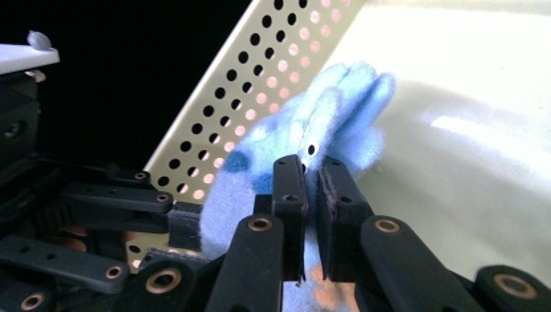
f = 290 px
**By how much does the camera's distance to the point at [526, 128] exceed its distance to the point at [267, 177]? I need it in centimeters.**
The point at [526, 128] sits 2.7cm further back.

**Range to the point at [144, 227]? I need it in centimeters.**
Its depth is about 14.5cm.

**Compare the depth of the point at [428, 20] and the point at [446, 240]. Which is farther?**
The point at [428, 20] sits farther back.

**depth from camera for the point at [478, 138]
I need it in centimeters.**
About 15.6cm.

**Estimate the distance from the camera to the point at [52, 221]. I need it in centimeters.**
Roughly 13.2cm from the viewpoint.

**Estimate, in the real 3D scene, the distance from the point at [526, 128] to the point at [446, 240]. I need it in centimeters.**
Close to 7.0cm.

